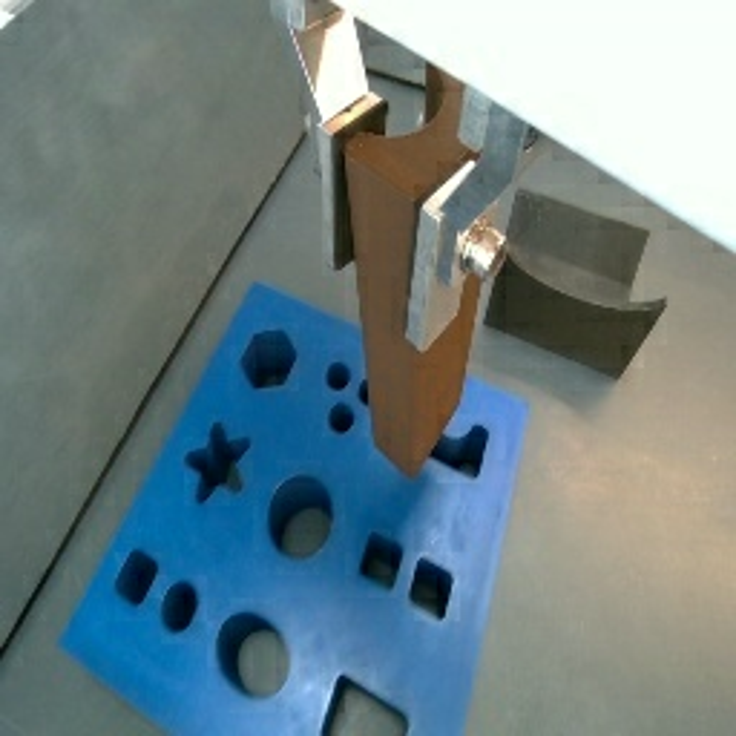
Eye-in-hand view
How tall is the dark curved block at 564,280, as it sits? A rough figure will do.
approximately 6 centimetres
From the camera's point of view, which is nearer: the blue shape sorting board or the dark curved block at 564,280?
the blue shape sorting board
